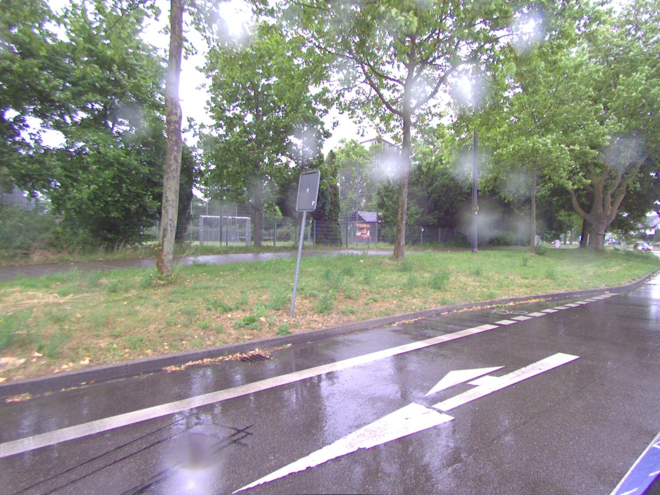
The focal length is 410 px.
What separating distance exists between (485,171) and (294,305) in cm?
1910

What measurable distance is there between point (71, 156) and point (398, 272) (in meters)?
15.0

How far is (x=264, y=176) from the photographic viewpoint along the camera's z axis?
57.7ft

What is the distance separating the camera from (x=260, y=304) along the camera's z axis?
7.27 m

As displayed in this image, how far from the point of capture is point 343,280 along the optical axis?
9764 millimetres

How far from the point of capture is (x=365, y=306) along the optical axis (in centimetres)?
822

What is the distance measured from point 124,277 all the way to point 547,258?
19503 mm

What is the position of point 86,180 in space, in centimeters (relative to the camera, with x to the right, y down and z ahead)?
(-797, -213, 1355)

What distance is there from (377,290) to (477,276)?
484cm

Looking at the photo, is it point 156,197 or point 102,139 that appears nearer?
point 102,139

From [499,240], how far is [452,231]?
12.1 m

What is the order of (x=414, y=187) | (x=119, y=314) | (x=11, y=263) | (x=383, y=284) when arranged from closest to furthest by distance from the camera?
(x=119, y=314) < (x=383, y=284) < (x=11, y=263) < (x=414, y=187)

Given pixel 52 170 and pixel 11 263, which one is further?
pixel 52 170

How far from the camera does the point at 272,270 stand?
10.9 metres

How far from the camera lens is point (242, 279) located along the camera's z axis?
9.29 metres

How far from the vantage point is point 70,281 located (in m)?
8.06

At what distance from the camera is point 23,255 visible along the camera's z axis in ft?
39.9

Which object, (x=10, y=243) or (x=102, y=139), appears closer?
(x=10, y=243)

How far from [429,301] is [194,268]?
576cm

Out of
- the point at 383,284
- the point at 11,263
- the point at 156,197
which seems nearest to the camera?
the point at 383,284

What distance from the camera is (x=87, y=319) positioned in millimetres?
5835

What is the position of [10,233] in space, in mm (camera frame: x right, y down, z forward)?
(-9326, -393, 12149)

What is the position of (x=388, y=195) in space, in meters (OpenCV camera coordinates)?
(4.35, -3.67, 30.01)
